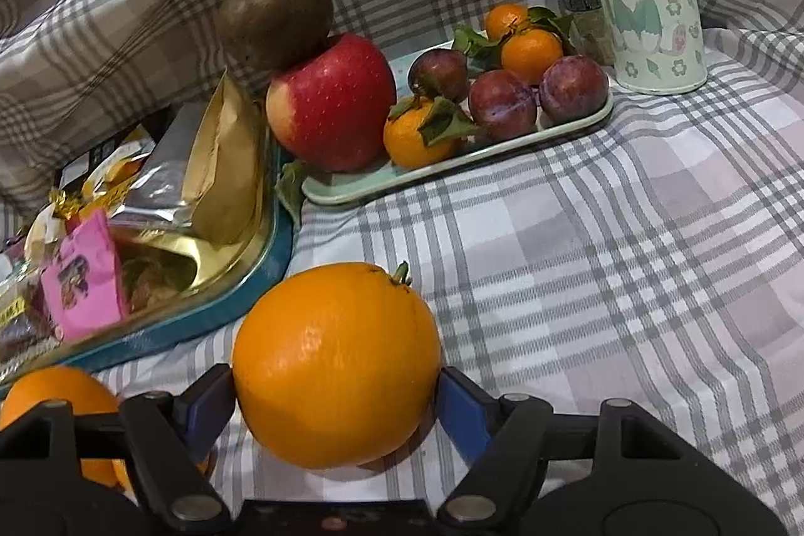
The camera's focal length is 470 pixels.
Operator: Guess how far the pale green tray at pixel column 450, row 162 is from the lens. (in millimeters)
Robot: 230 mm
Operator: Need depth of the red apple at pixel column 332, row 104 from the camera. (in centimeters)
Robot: 23.1 cm
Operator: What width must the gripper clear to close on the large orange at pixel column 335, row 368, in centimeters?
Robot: 6.0 cm
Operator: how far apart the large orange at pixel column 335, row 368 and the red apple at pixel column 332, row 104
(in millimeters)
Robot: 158 mm
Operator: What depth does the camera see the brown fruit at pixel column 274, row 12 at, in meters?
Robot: 0.210 m
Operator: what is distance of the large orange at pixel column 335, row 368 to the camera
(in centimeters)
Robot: 11.6 cm
